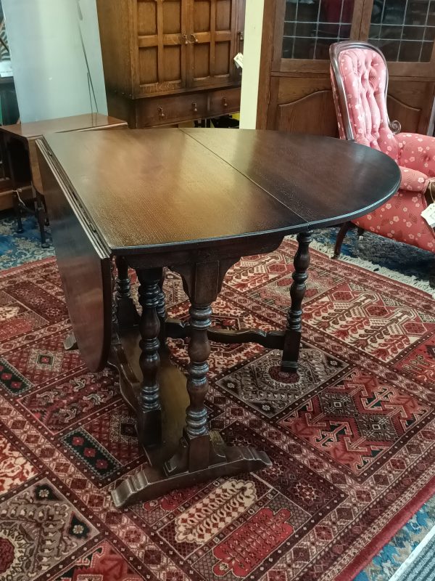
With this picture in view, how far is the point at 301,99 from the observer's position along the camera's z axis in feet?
11.8

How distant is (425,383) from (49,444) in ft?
4.55

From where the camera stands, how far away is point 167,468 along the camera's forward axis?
1.60m

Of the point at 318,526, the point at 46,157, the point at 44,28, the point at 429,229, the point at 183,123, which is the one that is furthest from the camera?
the point at 183,123

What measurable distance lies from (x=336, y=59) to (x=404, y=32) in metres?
0.95

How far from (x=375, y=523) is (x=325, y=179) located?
38.9 inches

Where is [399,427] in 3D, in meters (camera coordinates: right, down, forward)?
(0.62, 0.47, 1.90)

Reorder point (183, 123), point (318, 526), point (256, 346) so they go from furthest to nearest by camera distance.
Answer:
point (183, 123)
point (256, 346)
point (318, 526)

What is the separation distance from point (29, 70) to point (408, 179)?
2.32 m

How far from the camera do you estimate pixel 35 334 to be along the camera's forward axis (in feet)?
7.67

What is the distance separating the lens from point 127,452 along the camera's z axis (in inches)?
69.2

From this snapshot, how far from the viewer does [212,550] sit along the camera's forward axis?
4.76 feet

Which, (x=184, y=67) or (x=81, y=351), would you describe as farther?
(x=184, y=67)

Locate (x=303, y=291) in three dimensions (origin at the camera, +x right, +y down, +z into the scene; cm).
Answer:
(32, 0, 204)

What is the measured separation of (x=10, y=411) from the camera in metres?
1.90

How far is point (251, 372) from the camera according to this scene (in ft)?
7.10

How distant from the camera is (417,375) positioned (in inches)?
85.3

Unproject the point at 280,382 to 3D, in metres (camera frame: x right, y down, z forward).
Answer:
(0.24, 0.35, 2.11)

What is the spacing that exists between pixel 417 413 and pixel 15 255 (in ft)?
7.25

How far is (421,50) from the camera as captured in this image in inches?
140

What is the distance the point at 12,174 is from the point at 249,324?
1834 mm

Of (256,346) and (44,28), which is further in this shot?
(44,28)
